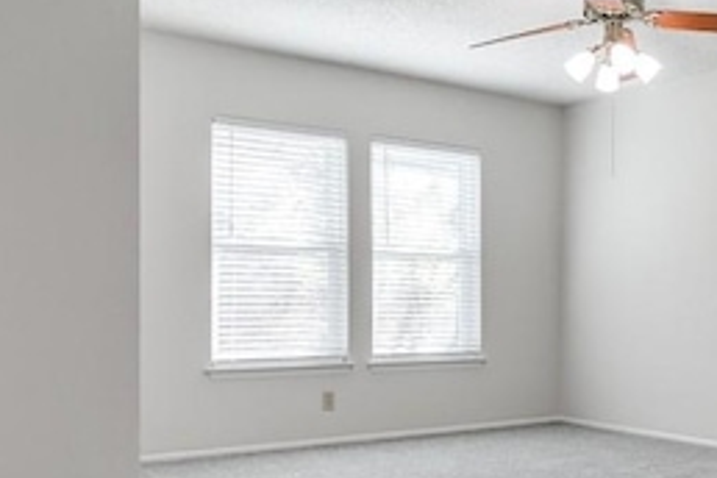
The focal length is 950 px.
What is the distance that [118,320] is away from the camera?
4.26m

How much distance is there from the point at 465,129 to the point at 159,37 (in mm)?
2174

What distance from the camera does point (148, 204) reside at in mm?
5768

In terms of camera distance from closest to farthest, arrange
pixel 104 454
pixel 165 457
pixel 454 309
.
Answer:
1. pixel 104 454
2. pixel 165 457
3. pixel 454 309

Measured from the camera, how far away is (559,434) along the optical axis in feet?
20.9

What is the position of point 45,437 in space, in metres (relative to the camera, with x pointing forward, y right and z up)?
(4.10, -1.25, -0.82)

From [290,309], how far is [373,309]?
0.60 meters

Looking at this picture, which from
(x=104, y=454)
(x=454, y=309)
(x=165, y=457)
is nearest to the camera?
(x=104, y=454)

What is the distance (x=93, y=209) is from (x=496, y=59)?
280cm

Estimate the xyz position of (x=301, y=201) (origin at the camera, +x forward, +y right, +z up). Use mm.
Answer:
(6218, -334, 228)

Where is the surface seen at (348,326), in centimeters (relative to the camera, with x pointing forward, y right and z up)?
(630, -4, -58)

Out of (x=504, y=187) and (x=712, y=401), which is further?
(x=504, y=187)

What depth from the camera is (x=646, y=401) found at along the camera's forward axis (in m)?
6.40

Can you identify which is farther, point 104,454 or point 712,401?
point 712,401

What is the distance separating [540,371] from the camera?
7.13 m

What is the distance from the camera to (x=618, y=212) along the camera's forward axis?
6769 mm

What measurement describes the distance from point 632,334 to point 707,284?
77cm

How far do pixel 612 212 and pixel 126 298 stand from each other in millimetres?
3834

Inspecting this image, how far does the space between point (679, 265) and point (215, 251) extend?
119 inches

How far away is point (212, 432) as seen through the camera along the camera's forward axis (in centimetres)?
581

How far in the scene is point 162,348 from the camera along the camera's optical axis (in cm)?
571

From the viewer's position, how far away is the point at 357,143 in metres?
6.40

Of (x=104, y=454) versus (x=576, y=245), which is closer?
(x=104, y=454)
